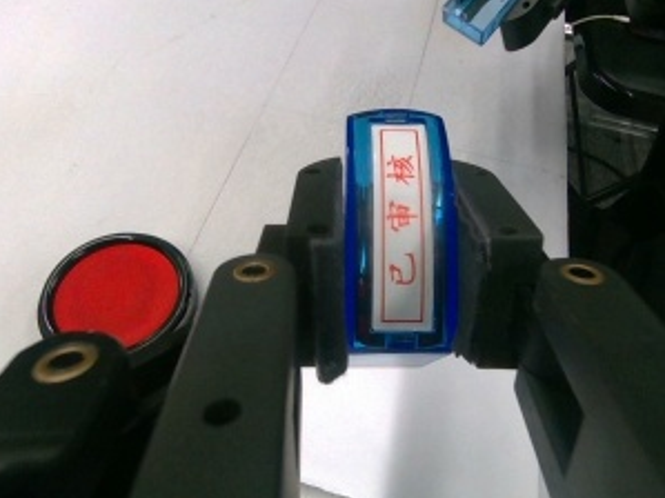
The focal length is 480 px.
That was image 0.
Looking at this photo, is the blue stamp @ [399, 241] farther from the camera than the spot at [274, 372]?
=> Yes
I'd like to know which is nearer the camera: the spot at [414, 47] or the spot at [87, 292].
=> The spot at [87, 292]
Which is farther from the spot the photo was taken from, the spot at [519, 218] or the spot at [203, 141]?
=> The spot at [203, 141]
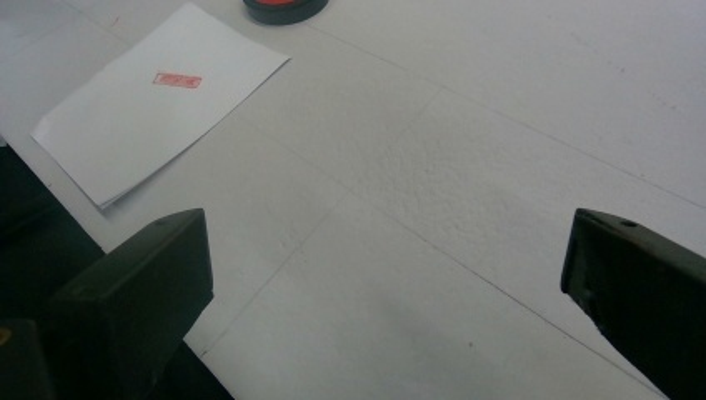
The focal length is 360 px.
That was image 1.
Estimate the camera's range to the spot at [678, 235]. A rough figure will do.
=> 17 centimetres
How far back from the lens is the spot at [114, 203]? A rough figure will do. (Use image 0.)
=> 27 centimetres
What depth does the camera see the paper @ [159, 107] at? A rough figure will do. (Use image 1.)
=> 24 centimetres
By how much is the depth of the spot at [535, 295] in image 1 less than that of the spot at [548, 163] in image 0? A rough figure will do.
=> 14 centimetres
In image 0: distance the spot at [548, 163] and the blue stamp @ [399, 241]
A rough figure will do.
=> 24 centimetres
